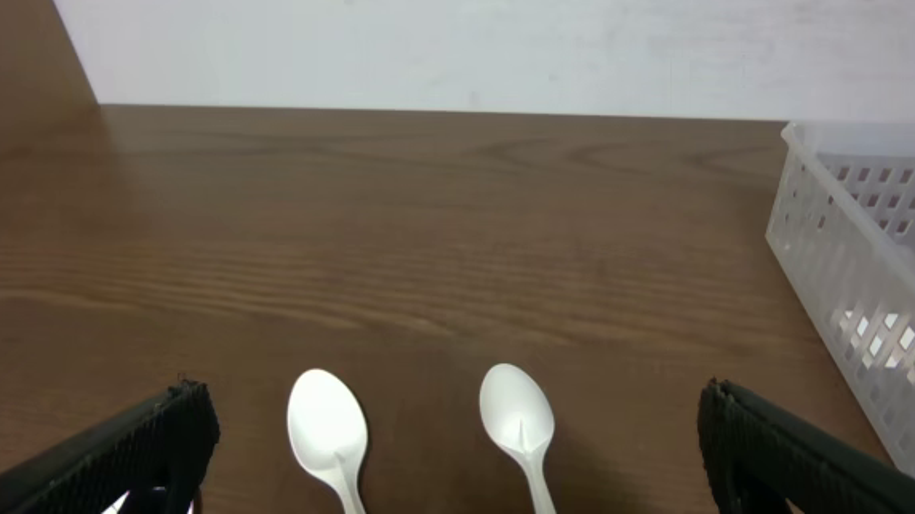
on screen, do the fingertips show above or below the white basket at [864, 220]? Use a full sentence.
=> The fingertips appear below the white basket at [864, 220] in the image.
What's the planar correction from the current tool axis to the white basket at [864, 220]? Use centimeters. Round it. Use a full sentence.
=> The sideways and vertical offset from the gripper's axis to the white basket at [864, 220] is 22 cm to the right and 4 cm down.
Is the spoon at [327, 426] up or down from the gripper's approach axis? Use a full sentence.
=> In the gripper's own frame, pointing straight at the spoon at [327, 426] requires the gripper to move down.
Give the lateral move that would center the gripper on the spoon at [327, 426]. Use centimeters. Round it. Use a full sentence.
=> The left/right gap between the gripper fingers and the spoon at [327, 426] measures 6 cm to the left.
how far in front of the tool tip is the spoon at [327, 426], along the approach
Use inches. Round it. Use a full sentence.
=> Along the tool axis, the spoon at [327, 426] sits beyond the tool tip by 5 in.
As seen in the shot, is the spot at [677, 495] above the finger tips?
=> No.
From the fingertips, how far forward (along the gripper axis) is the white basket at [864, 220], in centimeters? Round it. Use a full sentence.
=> The axial distance from the jaws to the white basket at [864, 220] is 17 cm.
